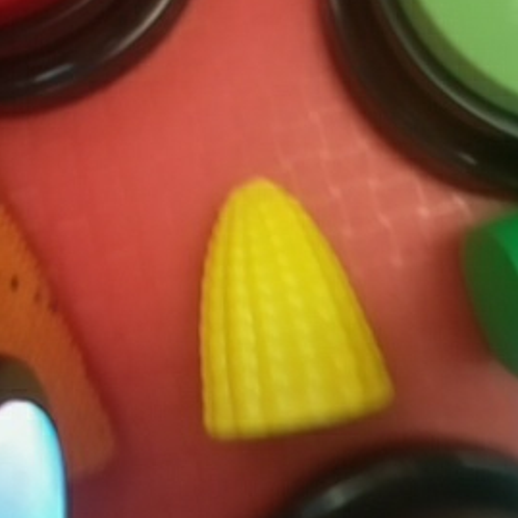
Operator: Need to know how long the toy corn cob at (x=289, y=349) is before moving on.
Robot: 0.042 m
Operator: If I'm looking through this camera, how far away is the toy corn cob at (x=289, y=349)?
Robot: 0.097 m
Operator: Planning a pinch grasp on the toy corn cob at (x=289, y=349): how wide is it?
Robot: 0.025 m
